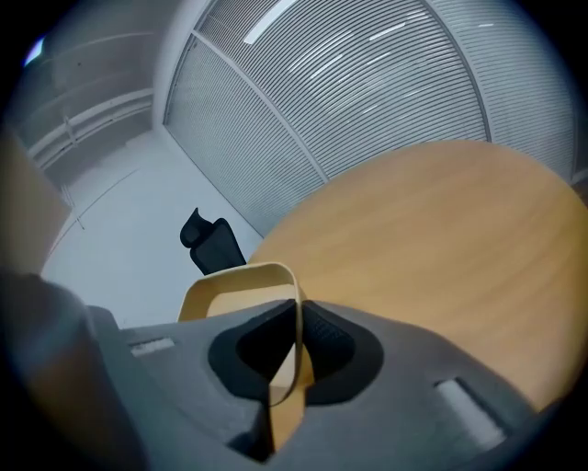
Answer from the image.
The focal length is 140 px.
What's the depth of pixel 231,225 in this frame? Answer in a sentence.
That's 1.67 m.

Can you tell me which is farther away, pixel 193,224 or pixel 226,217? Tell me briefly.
Farther: pixel 226,217

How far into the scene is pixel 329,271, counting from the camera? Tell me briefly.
Looks like 0.32 m.

